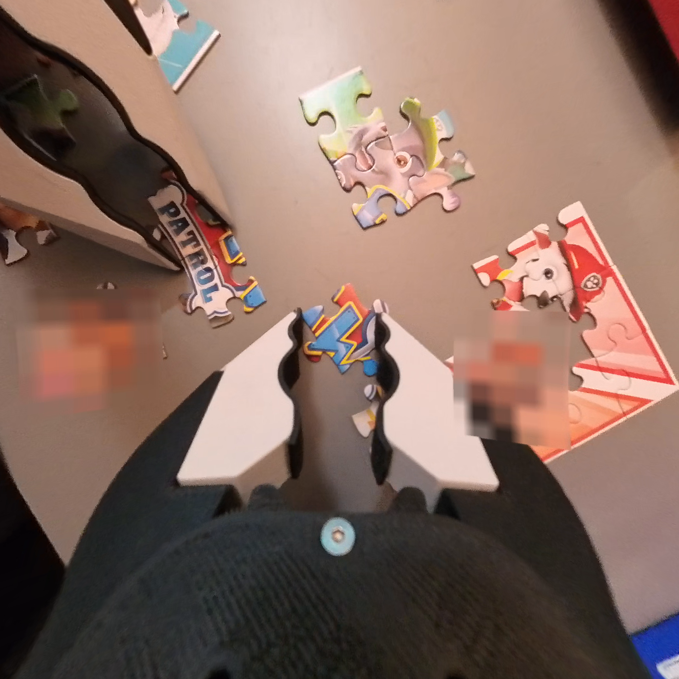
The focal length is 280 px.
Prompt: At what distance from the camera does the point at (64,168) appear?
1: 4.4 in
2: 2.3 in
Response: 1: 4.4 in

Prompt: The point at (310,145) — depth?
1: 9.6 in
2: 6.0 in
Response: 2: 6.0 in

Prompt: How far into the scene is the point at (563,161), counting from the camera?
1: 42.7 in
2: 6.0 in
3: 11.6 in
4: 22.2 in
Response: 2: 6.0 in

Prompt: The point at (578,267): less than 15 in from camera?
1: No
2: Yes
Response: 2: Yes

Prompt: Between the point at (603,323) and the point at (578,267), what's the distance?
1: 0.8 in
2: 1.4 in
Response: 2: 1.4 in

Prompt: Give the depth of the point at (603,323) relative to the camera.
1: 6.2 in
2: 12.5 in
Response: 1: 6.2 in

